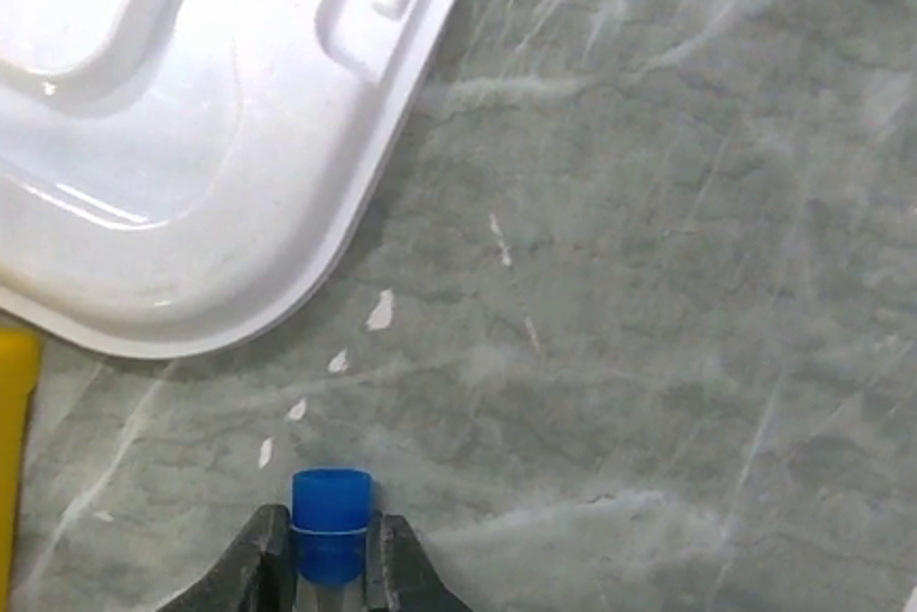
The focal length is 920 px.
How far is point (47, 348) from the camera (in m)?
0.154
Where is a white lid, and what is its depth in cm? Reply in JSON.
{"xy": [78, 108], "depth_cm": 13.8}
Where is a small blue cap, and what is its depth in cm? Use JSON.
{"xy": [333, 491], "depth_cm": 14.8}
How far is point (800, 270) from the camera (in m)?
0.147
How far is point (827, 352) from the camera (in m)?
0.147
